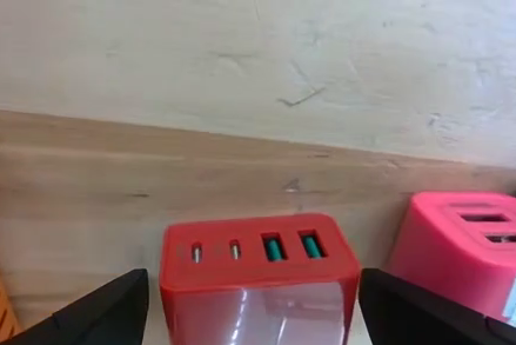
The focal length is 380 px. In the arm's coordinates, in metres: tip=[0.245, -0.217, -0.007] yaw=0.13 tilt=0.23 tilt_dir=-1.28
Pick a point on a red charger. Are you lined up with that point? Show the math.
Red charger: at (260, 318)
Going straight down, the gripper lands at: (257, 281)
Gap right in the picture ≈ -0.002 m
Gap up in the picture ≈ 0.012 m (measured in the arm's xy plane; from this camera angle, the point appears below the landing spot)
Picture right, in the arm's axes = (cos(yaw), sin(yaw)) = (cos(0.13), sin(0.13)) = (0.992, 0.130)
Picture up, in the arm's axes = (-sin(yaw), cos(yaw)) = (-0.130, 0.992)
Move = gap right × picture right + gap up × picture up = -0.002 × (0.992, 0.130) + 0.012 × (-0.130, 0.992) = (-0.004, 0.012) m
Target = tip + move = (0.245, -0.217) + (-0.004, 0.012) = (0.241, -0.205) m
Length of the move = √((-0.004)² + 0.012²) = 0.013 m
Lined up (within 0.02 m)? 0.013 < 0.02, so yes
